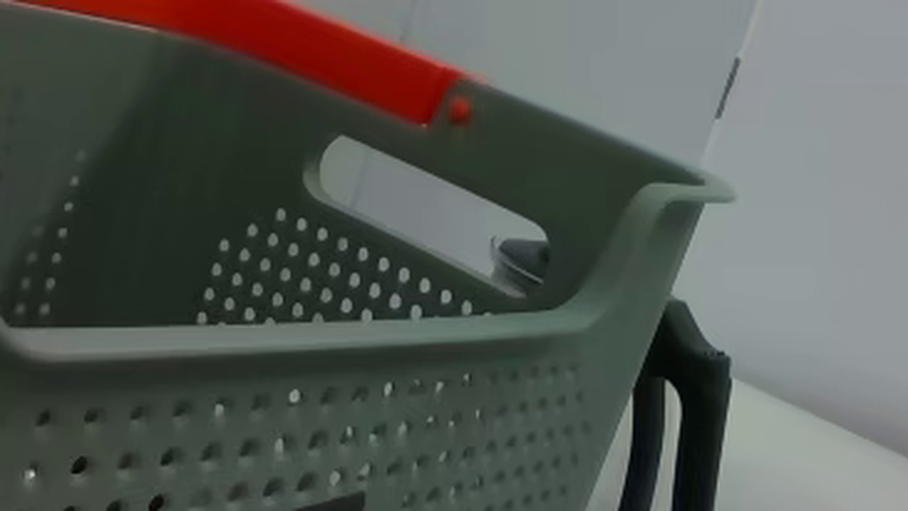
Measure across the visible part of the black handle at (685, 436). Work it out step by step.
Physical size ≈ 3.8 cm
Opposite edges: (633, 429), (721, 442)
Size in the image = √((721 - 633)² + (442 - 429)²) = 89 px
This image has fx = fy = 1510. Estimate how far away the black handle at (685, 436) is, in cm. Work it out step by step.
Depth = focal length × physical size / size in the image = 1510 × 3.8 / 89 = 64.5 cm
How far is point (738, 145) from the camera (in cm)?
105.6
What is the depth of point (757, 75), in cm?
104.7
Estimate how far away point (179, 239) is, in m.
0.575
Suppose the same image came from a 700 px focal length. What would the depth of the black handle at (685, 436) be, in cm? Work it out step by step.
Depth = focal length × physical size / size in the image = 700 × 3.8 / 89 = 29.9 cm
